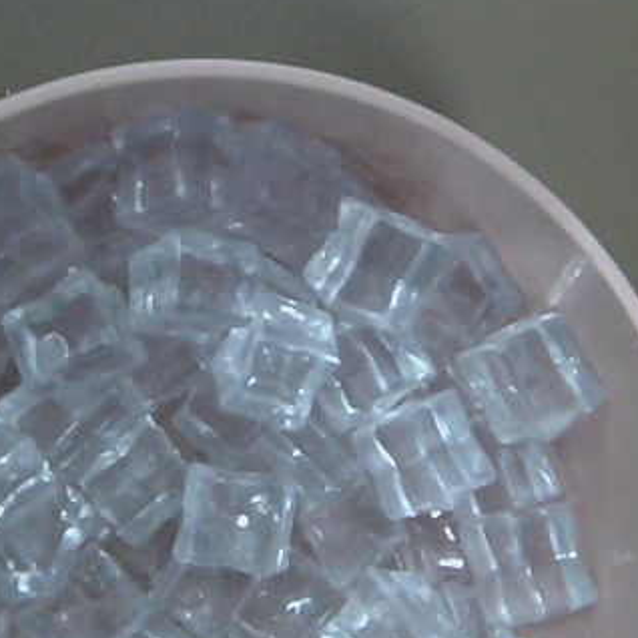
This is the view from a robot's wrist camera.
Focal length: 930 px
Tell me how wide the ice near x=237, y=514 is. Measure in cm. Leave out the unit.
2.7

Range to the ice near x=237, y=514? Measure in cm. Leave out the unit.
22.8

